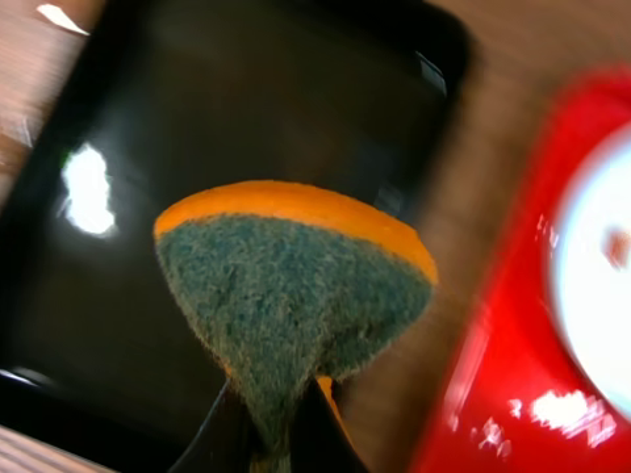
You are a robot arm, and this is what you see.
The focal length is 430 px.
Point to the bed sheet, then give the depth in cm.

I don't see the bed sheet anywhere in the frame.

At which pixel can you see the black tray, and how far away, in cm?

(x=247, y=105), 24.0cm

